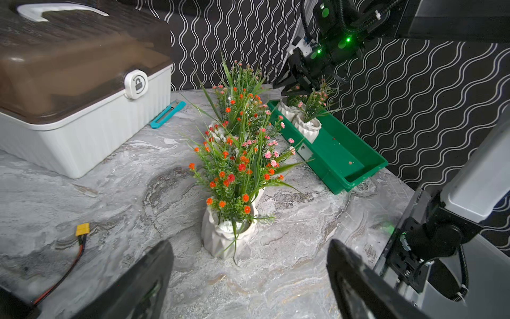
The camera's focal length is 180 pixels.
Q: What is the Euclidean distance from the gripper fingertips to the white case seen at (68,145)? Give it in centimeters. Just the number.
A: 34.6
